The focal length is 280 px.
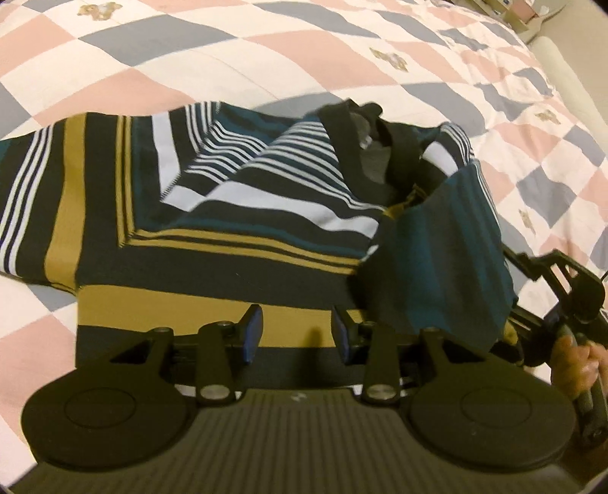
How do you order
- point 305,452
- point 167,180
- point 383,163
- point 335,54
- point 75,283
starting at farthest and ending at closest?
1. point 335,54
2. point 383,163
3. point 167,180
4. point 75,283
5. point 305,452

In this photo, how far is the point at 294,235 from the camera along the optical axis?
0.21 meters

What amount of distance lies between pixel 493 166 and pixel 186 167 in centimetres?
45.7

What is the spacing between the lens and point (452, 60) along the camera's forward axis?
0.48m

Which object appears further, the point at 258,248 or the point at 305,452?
the point at 258,248

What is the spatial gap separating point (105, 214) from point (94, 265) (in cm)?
4.2

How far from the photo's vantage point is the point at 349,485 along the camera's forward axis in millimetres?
35

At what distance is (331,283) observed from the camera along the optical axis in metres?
0.21

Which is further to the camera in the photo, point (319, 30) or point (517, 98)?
point (517, 98)

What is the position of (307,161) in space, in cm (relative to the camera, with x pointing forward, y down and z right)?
(22.3, -6.6, 0.6)

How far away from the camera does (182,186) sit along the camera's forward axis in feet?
0.68

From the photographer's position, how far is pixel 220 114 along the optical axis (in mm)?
248

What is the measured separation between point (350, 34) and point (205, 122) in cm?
32.5

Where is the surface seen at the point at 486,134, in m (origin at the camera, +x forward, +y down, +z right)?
(0.413, -0.201, 0.344)

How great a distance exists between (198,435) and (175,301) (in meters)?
0.14

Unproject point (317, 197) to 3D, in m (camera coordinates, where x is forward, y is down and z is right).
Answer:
(0.225, -0.036, 0.014)

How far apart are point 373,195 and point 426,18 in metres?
0.74

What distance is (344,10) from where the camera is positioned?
0.42 meters

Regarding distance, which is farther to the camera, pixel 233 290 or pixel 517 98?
pixel 517 98

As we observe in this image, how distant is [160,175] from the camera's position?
0.21 m

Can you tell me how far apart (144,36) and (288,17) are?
223mm

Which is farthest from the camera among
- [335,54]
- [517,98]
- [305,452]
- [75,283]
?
[517,98]

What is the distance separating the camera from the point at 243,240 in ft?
0.63
